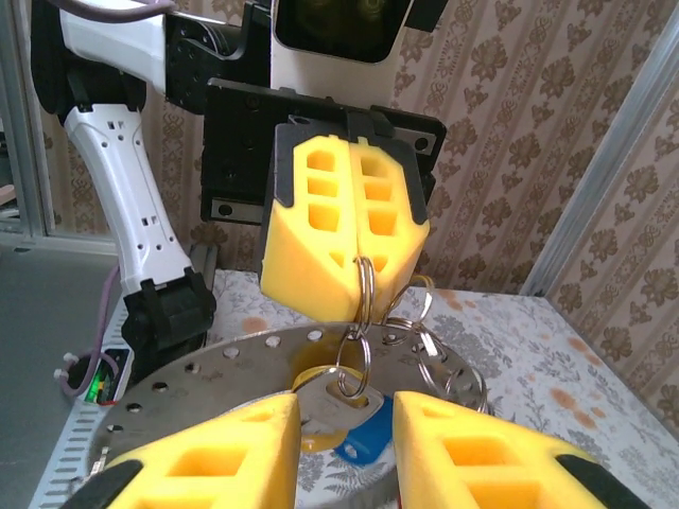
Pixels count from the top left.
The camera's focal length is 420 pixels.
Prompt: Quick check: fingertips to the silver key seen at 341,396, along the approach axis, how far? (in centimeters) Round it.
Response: 2 centimeters

